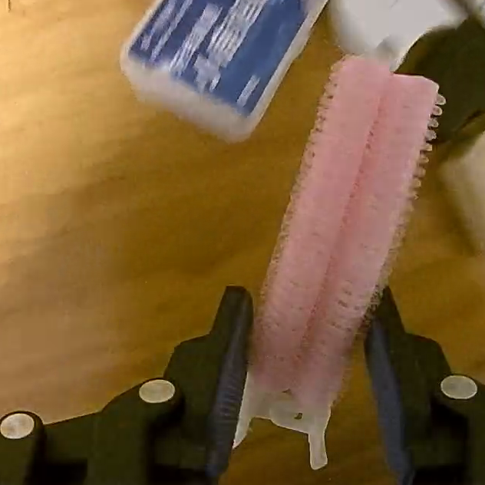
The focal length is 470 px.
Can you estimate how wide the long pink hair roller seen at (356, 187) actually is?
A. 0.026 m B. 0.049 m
A
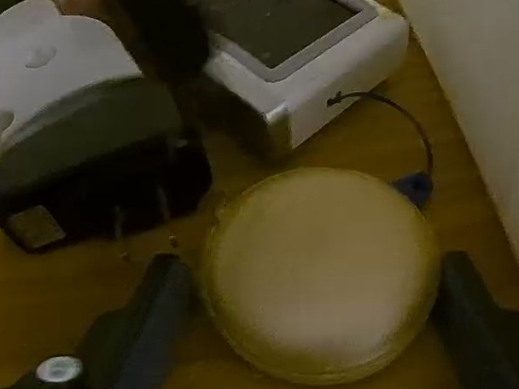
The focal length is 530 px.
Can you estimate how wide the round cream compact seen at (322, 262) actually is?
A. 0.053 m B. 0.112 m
A
